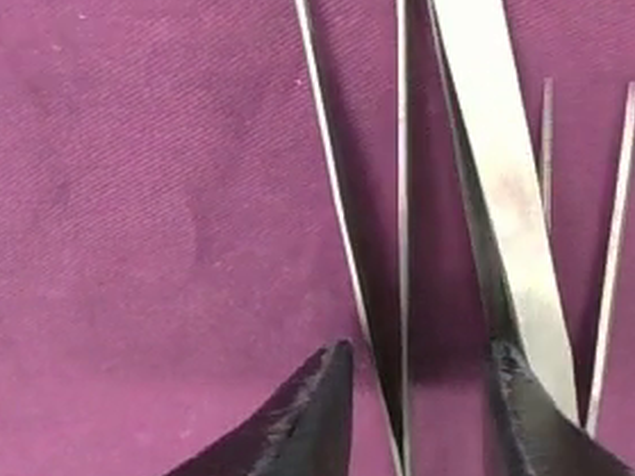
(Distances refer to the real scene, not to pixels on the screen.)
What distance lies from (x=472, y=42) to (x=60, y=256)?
0.080m

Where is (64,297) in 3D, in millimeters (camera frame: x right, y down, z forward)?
(-43, 10, 164)

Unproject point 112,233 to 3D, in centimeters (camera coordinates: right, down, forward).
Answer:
(-3.3, -0.1, 15.6)

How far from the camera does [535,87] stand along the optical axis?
0.423 ft

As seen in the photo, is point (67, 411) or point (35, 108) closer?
point (35, 108)

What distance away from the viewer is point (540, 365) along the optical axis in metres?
0.146

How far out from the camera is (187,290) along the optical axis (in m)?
0.159

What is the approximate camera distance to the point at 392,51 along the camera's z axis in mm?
131

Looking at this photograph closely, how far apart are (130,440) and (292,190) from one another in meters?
0.065

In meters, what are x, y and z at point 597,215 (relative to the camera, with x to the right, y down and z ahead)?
(0.045, -0.004, 0.137)

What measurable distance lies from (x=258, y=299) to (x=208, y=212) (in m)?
0.018

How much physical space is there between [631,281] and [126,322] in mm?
88

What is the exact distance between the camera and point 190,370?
6.59 inches

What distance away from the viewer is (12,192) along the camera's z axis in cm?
15.5

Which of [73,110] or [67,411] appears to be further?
[67,411]

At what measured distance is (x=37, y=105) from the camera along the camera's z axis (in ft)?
0.480

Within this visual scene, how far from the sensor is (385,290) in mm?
151

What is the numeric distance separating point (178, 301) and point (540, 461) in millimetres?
84

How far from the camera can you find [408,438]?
16.5 centimetres

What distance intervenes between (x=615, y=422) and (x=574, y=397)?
0.012 metres

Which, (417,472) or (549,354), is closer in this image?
(549,354)
